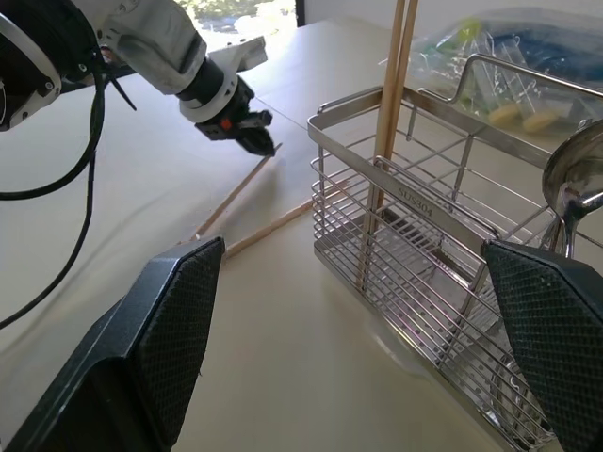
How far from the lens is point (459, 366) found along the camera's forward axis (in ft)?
0.85

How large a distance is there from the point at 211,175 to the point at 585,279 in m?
0.43

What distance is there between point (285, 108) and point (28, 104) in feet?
1.28

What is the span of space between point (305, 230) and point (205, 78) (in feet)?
0.57

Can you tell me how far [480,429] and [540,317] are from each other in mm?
211

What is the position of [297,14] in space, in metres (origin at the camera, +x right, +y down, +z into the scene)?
(0.000, -0.712, 1.241)

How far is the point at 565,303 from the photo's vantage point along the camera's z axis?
2.71 inches

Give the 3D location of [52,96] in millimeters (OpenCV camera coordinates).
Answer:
(-164, -87, 246)

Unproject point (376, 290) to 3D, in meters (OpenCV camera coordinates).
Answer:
(0.067, 0.055, 0.315)

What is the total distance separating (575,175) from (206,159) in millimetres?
410

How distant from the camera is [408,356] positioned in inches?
11.03

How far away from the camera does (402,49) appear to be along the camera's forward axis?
0.27 meters

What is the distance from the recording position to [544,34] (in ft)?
1.77

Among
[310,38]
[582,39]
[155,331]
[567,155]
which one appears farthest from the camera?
[310,38]

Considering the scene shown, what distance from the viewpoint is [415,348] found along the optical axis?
0.28 meters

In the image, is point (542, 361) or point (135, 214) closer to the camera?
point (542, 361)

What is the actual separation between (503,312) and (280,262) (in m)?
0.27

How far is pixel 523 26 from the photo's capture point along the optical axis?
0.56m

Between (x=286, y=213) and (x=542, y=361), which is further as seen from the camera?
(x=286, y=213)

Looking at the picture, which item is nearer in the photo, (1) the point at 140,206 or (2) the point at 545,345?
(2) the point at 545,345

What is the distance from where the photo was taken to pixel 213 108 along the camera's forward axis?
0.36m

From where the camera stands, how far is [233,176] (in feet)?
1.51

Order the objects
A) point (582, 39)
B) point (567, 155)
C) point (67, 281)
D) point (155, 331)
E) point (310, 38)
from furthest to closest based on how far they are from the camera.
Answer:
point (310, 38) → point (582, 39) → point (67, 281) → point (567, 155) → point (155, 331)
